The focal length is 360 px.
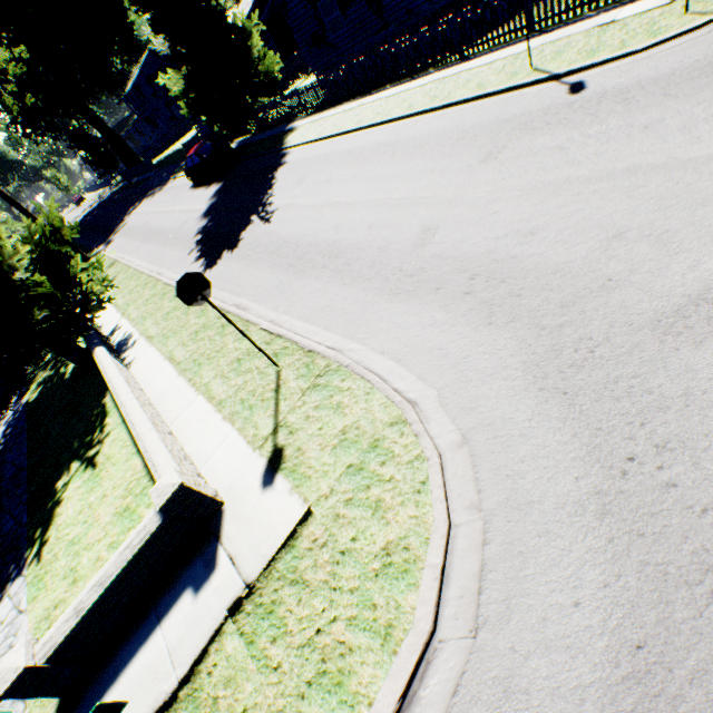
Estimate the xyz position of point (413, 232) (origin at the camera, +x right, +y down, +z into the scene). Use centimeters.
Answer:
(122, -263, 756)

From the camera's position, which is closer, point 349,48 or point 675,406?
point 675,406

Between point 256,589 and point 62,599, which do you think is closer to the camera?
point 256,589

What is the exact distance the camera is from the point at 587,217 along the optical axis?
5441 millimetres

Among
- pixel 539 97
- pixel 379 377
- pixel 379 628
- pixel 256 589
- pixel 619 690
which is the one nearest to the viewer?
pixel 619 690

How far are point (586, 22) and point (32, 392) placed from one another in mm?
21442

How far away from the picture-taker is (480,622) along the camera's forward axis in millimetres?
3168

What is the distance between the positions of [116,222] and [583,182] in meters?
37.2

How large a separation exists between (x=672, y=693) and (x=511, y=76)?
493 inches

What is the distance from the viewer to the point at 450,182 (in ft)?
26.5

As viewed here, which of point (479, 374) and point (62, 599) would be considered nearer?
point (479, 374)

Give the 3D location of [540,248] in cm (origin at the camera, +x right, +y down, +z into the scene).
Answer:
(285, -166, 552)

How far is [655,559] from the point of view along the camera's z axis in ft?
9.45

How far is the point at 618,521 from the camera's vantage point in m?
3.13

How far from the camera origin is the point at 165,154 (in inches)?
2024

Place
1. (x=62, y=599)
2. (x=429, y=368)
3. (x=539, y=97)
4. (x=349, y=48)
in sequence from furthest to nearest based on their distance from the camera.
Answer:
(x=349, y=48)
(x=539, y=97)
(x=62, y=599)
(x=429, y=368)

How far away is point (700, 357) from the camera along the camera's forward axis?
3.60 metres

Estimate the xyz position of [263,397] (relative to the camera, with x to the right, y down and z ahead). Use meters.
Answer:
(-1.68, 0.74, 6.45)

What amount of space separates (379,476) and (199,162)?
2376 centimetres

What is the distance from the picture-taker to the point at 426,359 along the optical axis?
5281mm

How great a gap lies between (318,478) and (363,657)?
1977 mm

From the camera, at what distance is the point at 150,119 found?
60.9 m

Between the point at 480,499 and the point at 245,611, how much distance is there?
303cm
